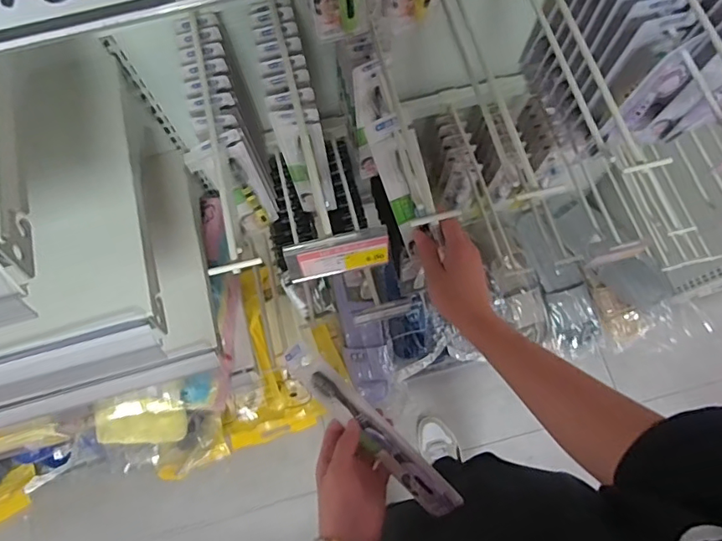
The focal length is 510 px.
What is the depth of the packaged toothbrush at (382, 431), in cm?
53.0
